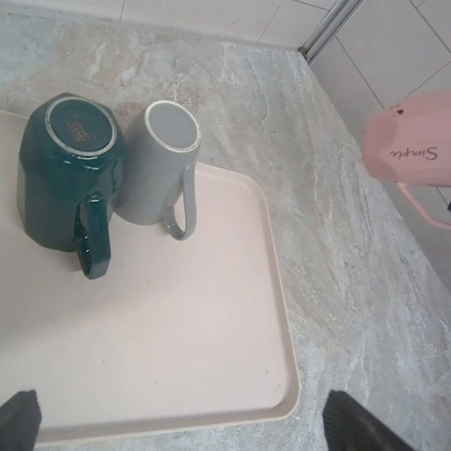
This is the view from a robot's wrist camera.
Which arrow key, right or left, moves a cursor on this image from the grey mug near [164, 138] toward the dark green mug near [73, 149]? Left.
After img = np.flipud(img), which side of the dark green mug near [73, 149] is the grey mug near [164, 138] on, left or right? Right.
